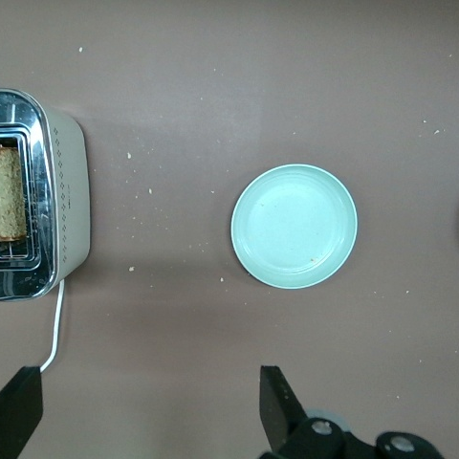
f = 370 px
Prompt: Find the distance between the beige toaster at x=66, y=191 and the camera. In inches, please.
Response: 18.7 inches

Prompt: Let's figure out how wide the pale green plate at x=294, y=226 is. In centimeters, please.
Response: 20.1 centimeters

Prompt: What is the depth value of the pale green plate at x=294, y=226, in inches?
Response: 23.5 inches

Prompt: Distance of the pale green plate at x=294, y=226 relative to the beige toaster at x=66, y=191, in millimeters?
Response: 356 millimeters

